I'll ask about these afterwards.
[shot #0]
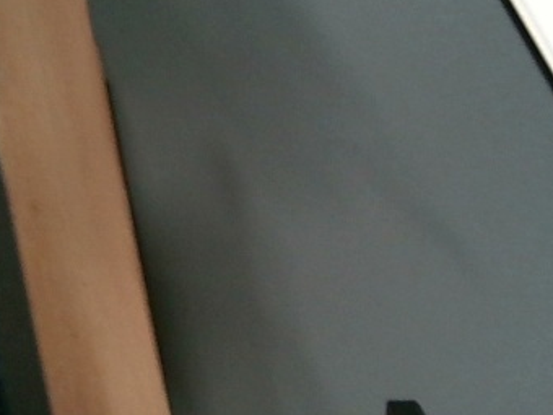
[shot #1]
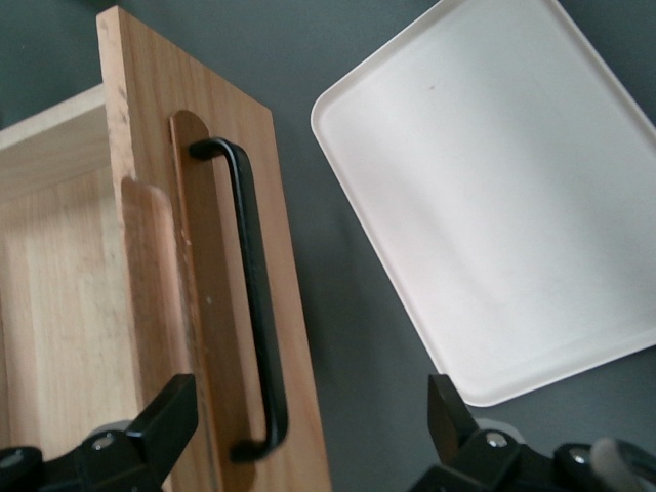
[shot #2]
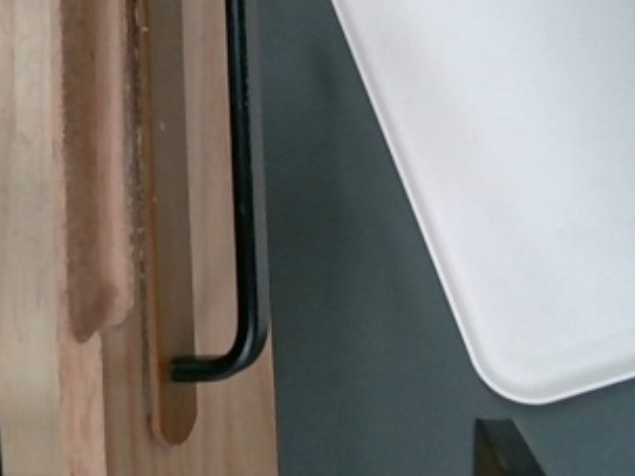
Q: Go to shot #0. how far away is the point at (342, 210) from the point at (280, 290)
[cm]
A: 6.4
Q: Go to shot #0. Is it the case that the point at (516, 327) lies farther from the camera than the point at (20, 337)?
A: Yes
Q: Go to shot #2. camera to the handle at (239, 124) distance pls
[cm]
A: 24.9
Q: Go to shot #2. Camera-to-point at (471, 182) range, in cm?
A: 48.9
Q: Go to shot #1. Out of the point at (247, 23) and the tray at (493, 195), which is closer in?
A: tray at (493, 195)
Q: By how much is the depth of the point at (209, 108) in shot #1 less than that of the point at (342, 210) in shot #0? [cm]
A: 12.6
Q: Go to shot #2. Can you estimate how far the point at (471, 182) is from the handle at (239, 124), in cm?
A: 26.6
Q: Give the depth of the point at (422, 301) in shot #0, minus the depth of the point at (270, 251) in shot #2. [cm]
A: -16.8
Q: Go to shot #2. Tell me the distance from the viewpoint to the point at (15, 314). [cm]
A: 34.7
